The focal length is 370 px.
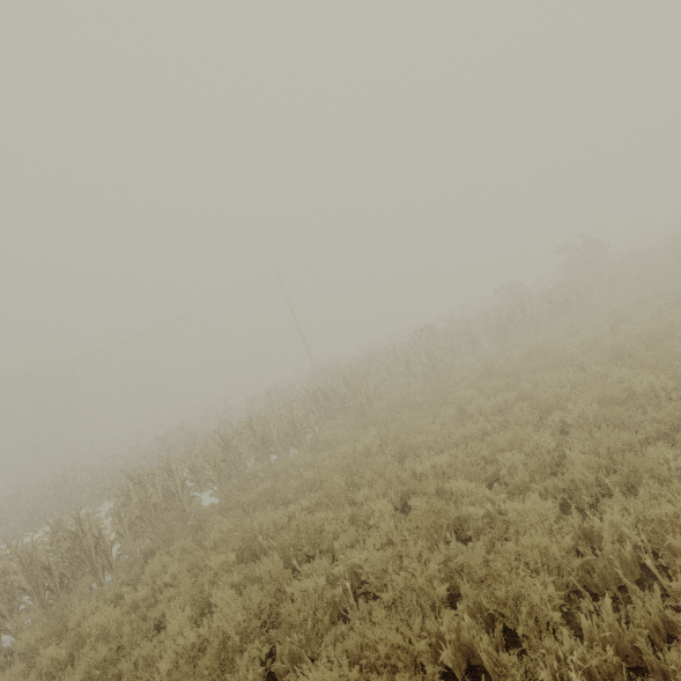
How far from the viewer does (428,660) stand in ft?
11.2

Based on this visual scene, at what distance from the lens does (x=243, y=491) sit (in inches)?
372

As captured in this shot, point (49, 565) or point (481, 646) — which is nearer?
point (481, 646)

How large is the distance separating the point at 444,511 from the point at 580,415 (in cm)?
372

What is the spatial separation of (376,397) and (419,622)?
10.5 m

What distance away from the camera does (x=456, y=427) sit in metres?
8.67

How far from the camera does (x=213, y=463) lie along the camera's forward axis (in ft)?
34.0

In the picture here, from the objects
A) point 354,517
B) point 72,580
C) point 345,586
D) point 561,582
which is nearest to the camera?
point 561,582

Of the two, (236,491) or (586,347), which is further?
(586,347)

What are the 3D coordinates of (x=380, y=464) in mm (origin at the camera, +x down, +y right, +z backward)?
(2451, 786, -7366)

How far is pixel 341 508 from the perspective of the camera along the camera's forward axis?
22.6 ft

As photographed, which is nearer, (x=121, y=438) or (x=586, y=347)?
(x=586, y=347)

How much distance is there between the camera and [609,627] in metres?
3.03

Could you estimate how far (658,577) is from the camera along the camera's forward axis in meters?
3.35

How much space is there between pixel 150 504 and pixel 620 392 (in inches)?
431

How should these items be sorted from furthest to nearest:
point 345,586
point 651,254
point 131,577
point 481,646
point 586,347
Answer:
point 651,254 → point 586,347 → point 131,577 → point 345,586 → point 481,646

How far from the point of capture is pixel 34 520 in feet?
56.9

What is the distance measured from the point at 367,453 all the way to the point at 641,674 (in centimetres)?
645

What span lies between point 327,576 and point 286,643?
3.77ft

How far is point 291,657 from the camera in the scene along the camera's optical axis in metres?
4.11
